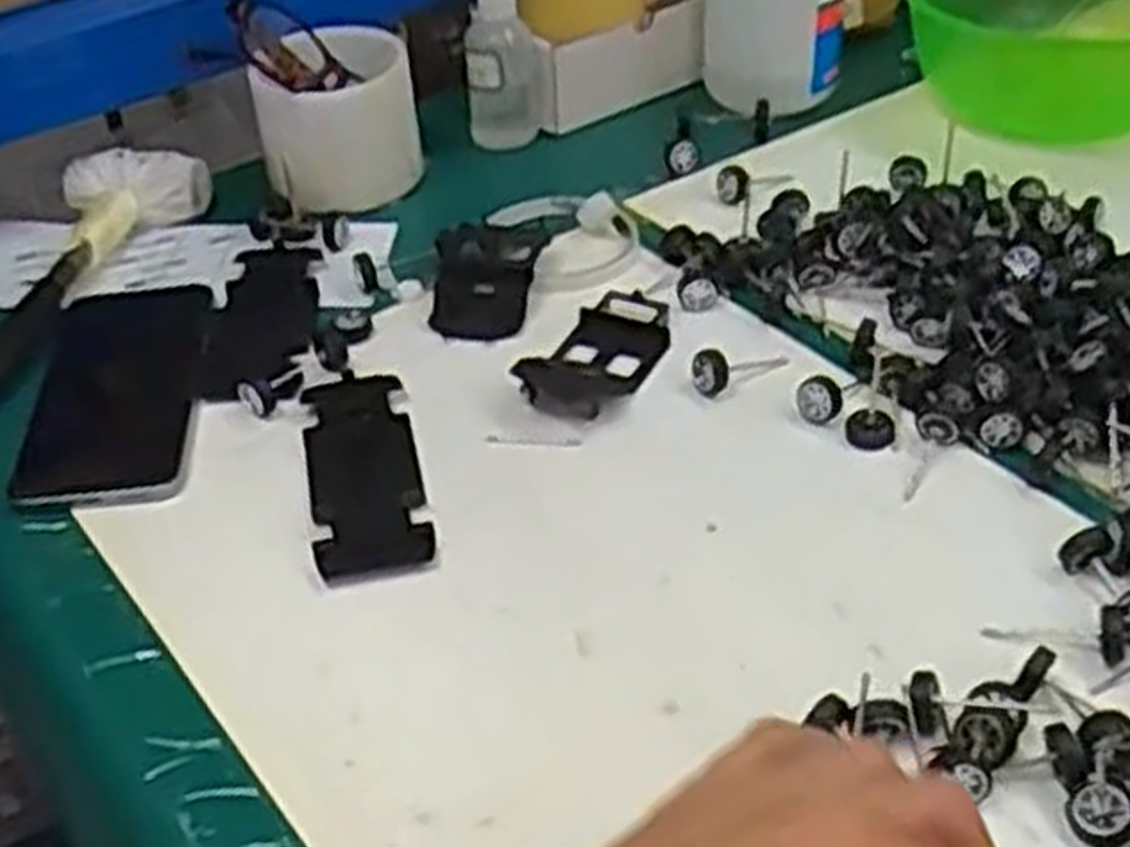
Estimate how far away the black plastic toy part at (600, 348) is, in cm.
64.4
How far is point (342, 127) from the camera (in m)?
0.745
